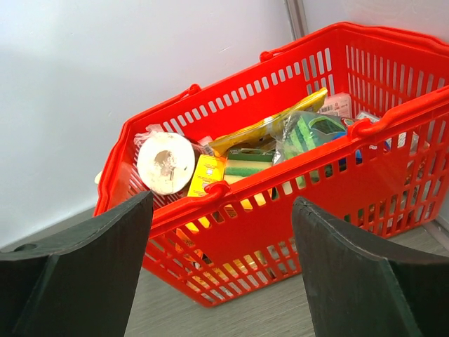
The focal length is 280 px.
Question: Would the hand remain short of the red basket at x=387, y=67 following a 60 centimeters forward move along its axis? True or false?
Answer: False

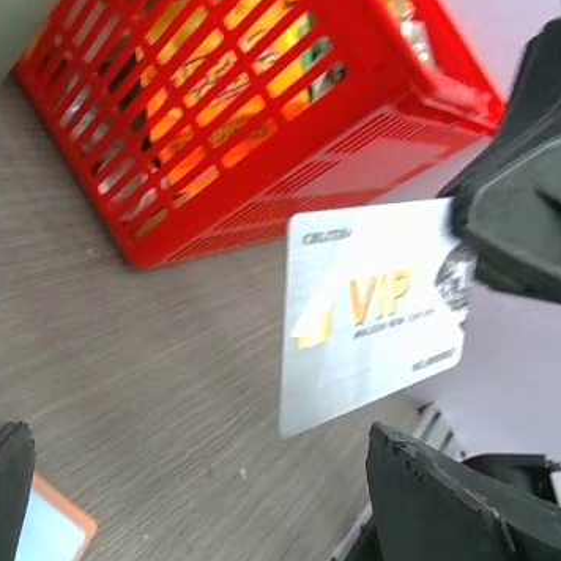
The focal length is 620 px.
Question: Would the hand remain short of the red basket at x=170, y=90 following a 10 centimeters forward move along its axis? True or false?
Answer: True

